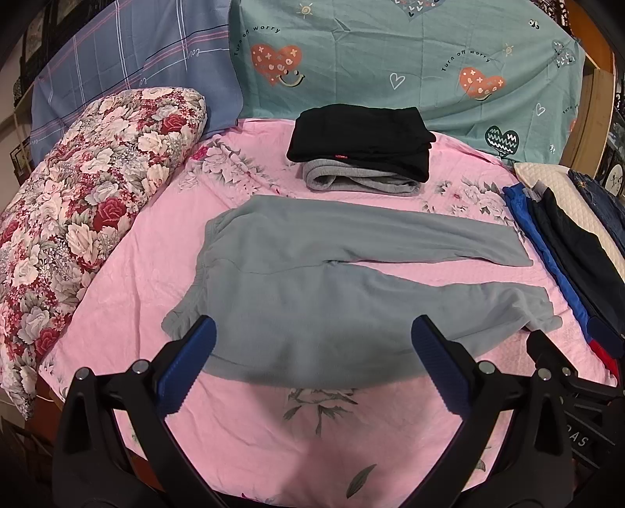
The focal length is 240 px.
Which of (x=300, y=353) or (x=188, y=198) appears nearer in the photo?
(x=300, y=353)

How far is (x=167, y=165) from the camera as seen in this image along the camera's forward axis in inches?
18.02

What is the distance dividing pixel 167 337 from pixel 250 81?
2.320ft

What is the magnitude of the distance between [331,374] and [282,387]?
0.053m

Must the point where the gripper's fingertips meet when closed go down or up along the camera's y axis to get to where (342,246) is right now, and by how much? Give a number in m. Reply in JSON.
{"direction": "up", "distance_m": 0.037}

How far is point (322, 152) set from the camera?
396 mm

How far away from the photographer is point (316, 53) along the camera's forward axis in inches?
19.13

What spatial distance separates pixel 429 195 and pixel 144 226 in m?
0.581

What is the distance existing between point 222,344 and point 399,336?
0.205 m

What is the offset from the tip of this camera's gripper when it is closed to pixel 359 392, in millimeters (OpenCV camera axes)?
(47, 110, 77)

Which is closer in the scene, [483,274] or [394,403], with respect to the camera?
[394,403]

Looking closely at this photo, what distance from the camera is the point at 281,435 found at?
0.564 ft

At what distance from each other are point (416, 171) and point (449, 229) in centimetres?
12.3

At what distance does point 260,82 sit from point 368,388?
0.768 meters

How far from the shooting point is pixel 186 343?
0.082 metres

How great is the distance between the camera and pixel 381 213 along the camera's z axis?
1.323 feet

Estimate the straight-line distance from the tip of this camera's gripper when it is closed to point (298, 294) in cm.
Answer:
17.0

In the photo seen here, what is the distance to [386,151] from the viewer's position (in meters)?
0.389

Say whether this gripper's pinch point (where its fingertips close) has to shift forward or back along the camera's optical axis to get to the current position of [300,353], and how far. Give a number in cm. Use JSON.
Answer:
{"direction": "forward", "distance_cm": 11.2}

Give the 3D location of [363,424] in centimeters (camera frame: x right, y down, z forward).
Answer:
(4.9, 16.8, 18.2)

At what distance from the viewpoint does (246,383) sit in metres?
0.213

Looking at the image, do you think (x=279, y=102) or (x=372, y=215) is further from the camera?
(x=279, y=102)

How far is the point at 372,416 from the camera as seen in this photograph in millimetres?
188

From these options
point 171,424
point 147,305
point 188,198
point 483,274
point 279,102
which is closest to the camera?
point 171,424

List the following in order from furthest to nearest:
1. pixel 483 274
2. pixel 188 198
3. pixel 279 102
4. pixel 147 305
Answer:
pixel 279 102
pixel 188 198
pixel 483 274
pixel 147 305

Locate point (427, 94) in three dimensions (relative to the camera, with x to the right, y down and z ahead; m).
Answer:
(0.320, -0.426, 0.512)

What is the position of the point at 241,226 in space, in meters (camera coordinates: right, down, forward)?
(-0.108, -0.033, 0.353)
